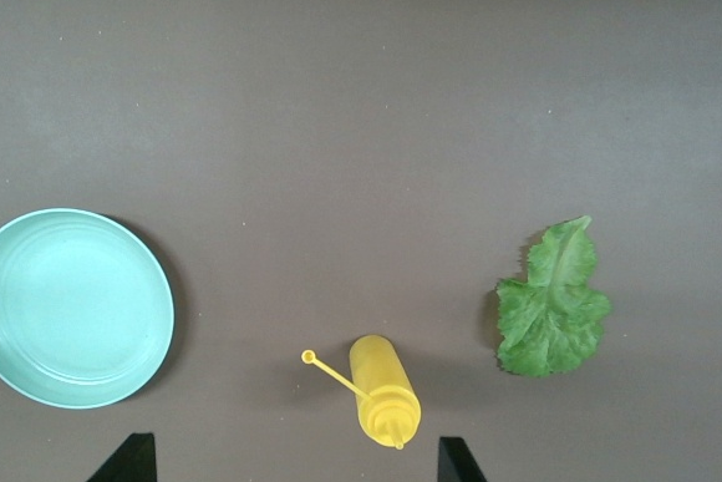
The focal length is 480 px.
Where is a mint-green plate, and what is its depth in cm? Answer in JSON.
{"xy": [69, 298], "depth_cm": 47.9}
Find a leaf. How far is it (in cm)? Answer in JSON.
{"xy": [549, 314], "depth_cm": 48.1}
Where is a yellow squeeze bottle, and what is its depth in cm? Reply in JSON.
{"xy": [389, 407], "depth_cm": 35.4}
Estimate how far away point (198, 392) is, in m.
0.503
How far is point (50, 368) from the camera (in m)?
0.487
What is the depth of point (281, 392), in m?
0.504
